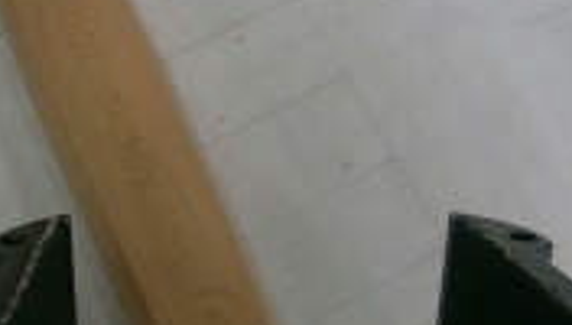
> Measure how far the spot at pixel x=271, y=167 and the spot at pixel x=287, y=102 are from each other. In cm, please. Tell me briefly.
approx 1.4 cm
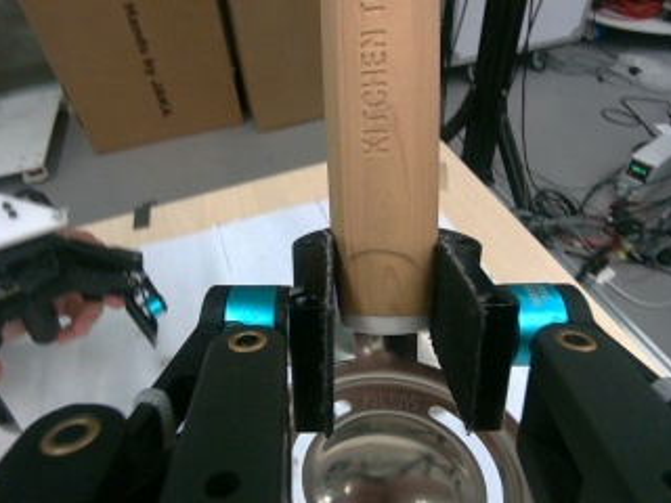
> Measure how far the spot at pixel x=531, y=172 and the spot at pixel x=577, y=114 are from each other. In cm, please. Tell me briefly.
approx 47.8 cm
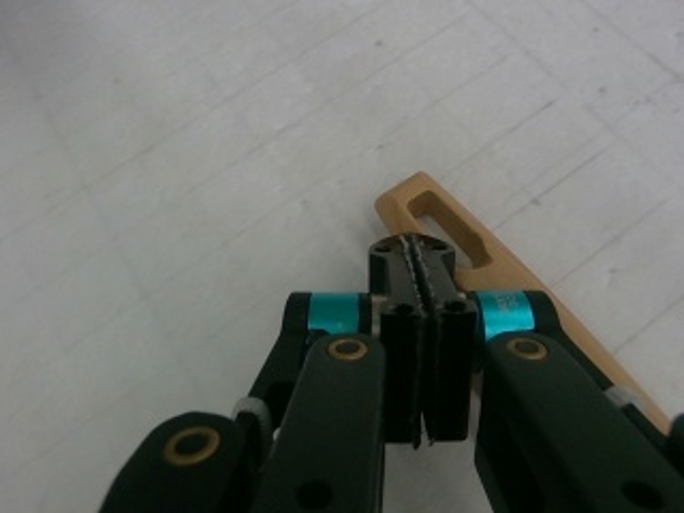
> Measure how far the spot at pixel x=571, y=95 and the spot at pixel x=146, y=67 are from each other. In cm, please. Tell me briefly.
approx 12.7 cm
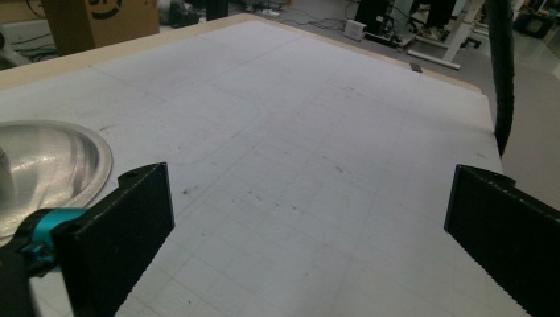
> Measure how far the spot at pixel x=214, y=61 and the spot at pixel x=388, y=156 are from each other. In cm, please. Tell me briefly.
approx 30.8 cm
